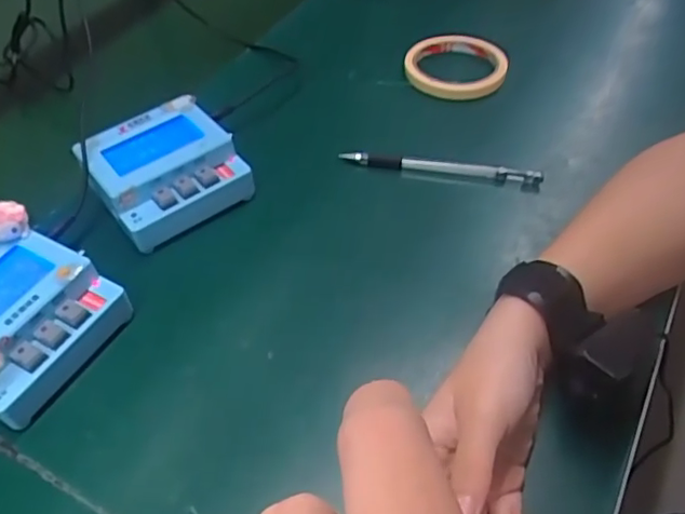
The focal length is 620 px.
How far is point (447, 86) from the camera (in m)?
0.582
